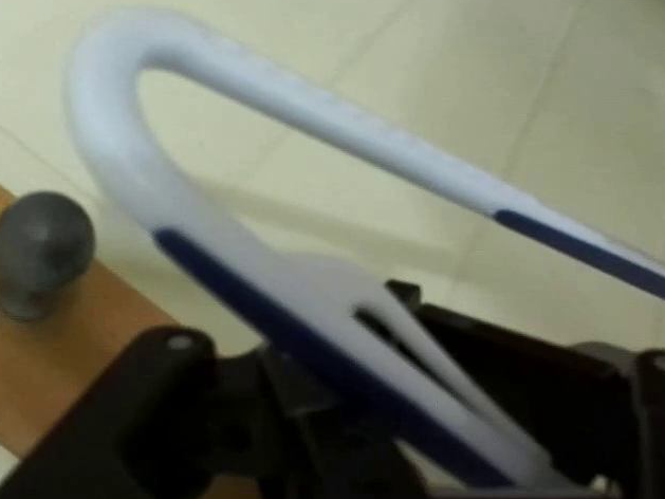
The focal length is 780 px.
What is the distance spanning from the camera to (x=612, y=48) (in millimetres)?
510

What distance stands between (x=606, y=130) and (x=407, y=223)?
181mm

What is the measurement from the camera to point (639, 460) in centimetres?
9.4

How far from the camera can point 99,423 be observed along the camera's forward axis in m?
0.10

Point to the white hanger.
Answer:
(218, 235)

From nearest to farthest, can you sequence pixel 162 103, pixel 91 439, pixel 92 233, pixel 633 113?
pixel 91 439 → pixel 92 233 → pixel 162 103 → pixel 633 113

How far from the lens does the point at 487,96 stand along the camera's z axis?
0.40 m

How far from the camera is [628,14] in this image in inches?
21.87

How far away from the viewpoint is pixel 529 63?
44.6 centimetres

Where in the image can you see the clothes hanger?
(108, 95)

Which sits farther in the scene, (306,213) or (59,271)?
(306,213)

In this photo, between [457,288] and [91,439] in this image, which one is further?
[457,288]

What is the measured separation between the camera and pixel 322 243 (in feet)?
0.92

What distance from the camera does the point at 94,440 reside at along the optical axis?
100mm

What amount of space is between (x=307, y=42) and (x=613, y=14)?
0.28 m

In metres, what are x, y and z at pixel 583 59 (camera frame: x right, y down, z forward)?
(0.148, -0.114, 0.480)

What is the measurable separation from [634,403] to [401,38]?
12.39 inches

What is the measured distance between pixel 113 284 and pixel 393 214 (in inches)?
6.14

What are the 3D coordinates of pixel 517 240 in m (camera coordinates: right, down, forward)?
(0.077, -0.004, 0.340)
